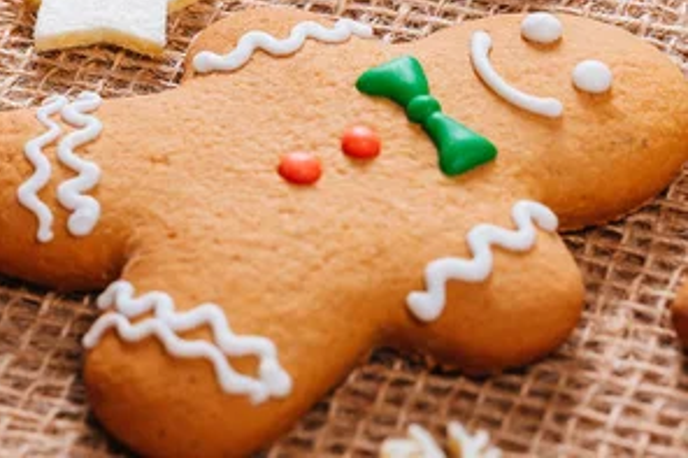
What depth would a depth sensor at the camera report for the green bow tie icing at (428, 115)? Use meters.
0.37 meters.
In this picture, how far from the camera is the spot at pixel (149, 242)? Use meters.
0.37 meters.
depth of the spot at pixel (70, 182)
Use meters.
0.37 meters.
Find out if the spot at pixel (110, 191) is farther than 0.5 meters from the camera
Return a boolean.
False
distance from the spot at pixel (70, 182) to the green bow tie icing at (428, 115)? Use meters.
0.05 meters.
